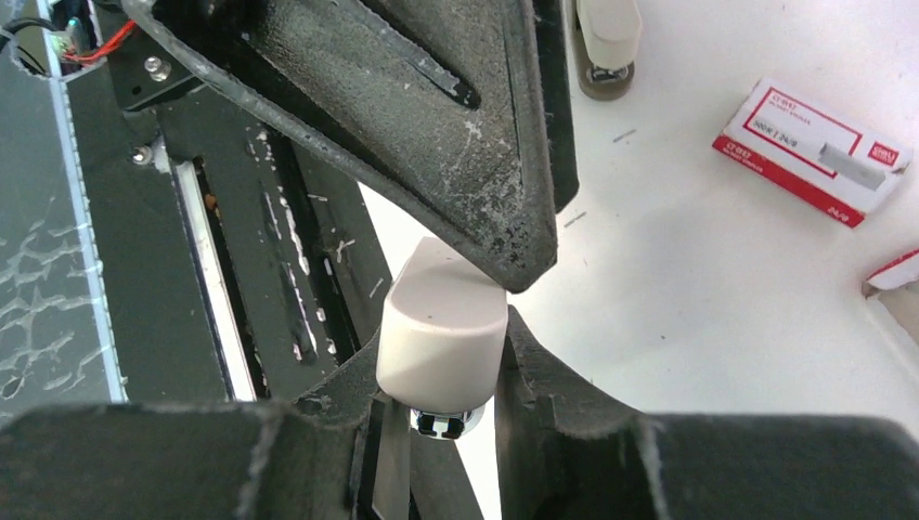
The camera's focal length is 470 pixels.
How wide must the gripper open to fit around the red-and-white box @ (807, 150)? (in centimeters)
Approximately 3.7 centimeters.
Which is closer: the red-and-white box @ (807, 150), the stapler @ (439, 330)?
The stapler.
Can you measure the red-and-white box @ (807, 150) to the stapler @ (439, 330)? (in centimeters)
Approximately 19.7 centimeters.
